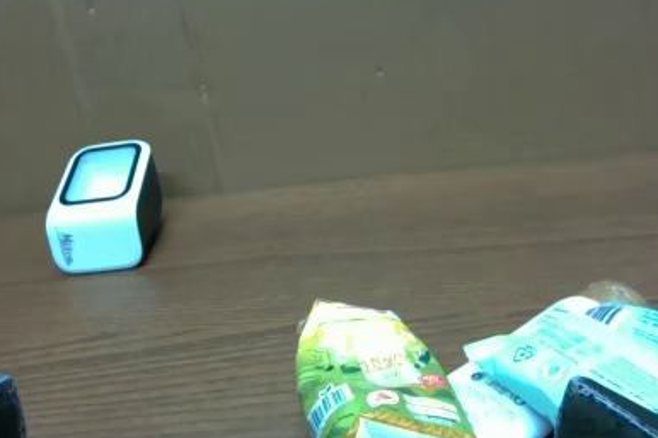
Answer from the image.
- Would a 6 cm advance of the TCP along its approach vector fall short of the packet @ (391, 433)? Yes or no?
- Yes
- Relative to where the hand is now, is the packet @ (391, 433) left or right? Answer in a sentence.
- Compared with the jaws, the packet @ (391, 433) is off to the right.
